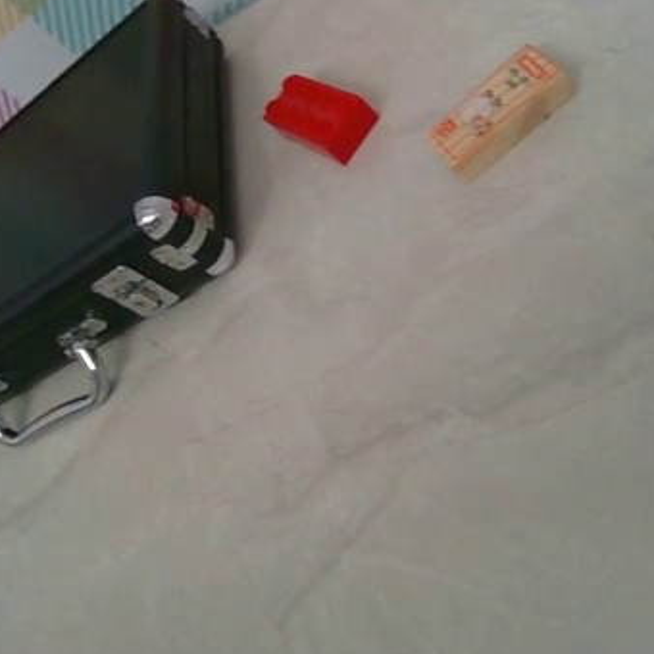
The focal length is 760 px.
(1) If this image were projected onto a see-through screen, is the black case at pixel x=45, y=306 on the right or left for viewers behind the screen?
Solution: Right.
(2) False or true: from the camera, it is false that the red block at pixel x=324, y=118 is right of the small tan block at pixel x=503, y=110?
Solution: True.
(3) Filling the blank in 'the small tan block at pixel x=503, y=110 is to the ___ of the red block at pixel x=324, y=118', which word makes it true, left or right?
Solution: Right.
